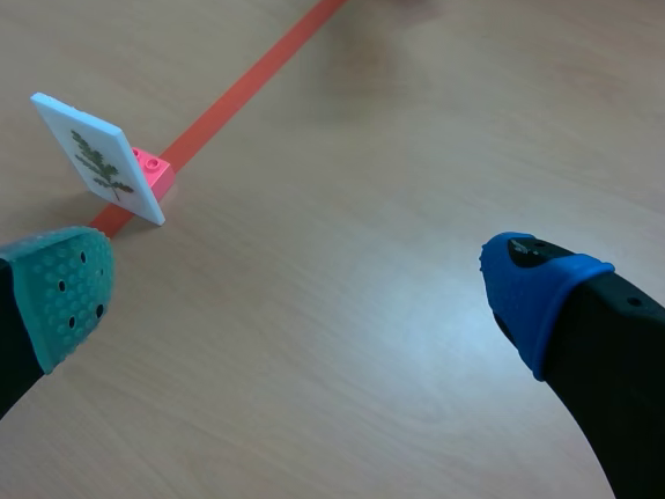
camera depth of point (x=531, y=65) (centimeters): 42
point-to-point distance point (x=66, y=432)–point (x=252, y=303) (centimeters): 13
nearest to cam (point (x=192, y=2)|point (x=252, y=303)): point (x=252, y=303)
